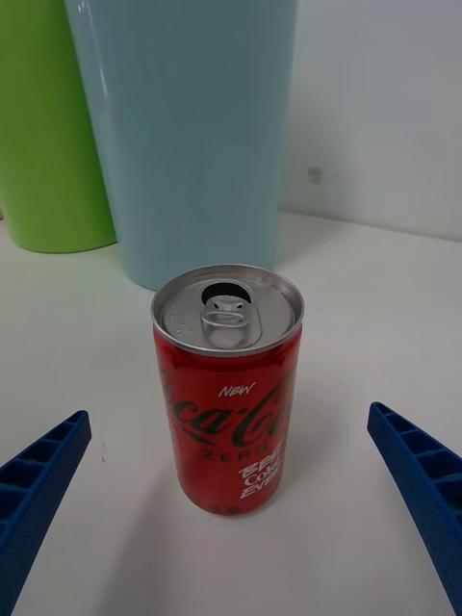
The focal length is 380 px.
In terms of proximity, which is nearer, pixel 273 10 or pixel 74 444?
pixel 74 444

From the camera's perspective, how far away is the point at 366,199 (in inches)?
16.51

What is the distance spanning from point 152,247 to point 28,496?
224 mm

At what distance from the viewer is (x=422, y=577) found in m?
0.151

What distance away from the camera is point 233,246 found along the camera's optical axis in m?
0.299

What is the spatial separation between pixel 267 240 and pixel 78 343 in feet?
0.562

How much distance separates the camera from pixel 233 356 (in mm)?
114

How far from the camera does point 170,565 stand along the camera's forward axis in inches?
6.11

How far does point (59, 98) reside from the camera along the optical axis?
0.305 metres

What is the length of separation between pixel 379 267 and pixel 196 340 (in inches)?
11.25

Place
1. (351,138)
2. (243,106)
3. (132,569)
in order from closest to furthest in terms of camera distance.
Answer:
1. (132,569)
2. (243,106)
3. (351,138)

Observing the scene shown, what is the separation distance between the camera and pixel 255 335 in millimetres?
122

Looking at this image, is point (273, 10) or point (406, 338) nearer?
point (273, 10)

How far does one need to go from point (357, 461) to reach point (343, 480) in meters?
0.015

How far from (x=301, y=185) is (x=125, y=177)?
24.2cm

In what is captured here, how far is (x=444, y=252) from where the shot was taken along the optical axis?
37.8 centimetres

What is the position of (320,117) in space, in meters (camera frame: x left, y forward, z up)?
(-0.099, 0.399, 0.205)

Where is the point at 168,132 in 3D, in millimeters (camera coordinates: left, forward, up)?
(38, 243, 115)

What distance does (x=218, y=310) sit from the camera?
5.18 inches

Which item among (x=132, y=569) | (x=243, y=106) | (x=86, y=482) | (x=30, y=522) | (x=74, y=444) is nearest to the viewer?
(x=30, y=522)

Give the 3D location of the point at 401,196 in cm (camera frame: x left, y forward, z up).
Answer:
(-18.7, 40.1, 12.2)

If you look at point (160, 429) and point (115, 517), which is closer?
point (115, 517)
